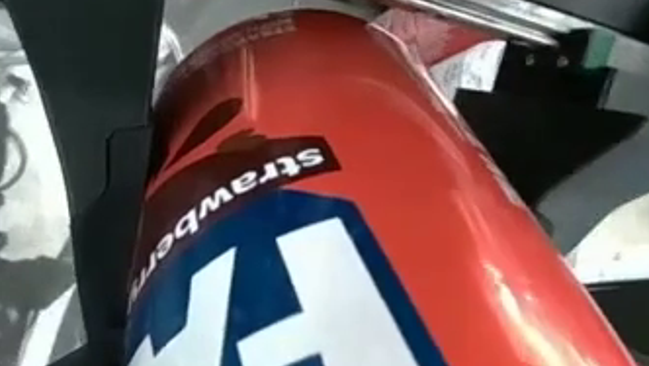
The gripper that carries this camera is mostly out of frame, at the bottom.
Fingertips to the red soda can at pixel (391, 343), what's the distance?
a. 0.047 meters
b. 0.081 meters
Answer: a. 0.047 meters
